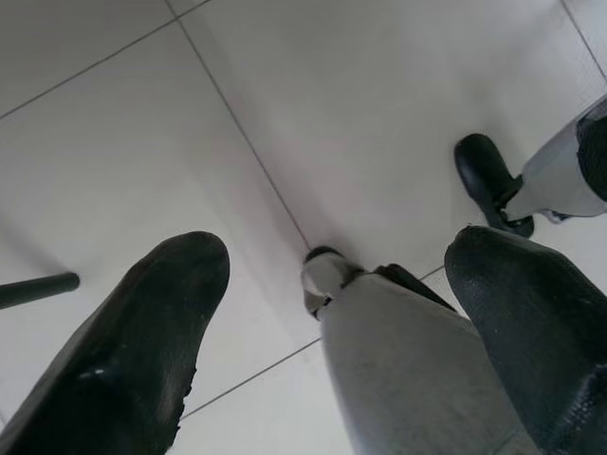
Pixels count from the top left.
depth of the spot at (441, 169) 633 mm.
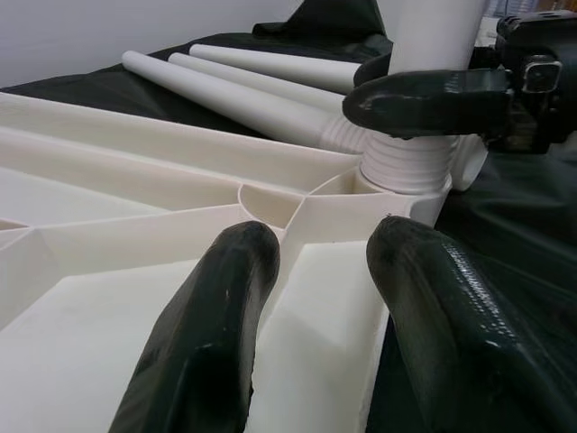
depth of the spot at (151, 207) 219 mm.
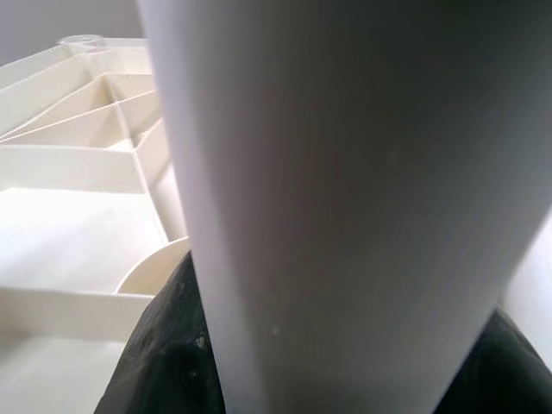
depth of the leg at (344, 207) 49 mm.
